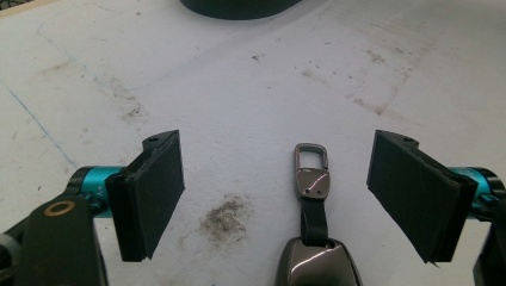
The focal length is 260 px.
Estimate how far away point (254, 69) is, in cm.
23.5
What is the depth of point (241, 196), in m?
0.158
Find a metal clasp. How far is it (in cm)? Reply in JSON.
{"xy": [312, 176], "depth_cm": 15.9}
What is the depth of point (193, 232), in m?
0.144
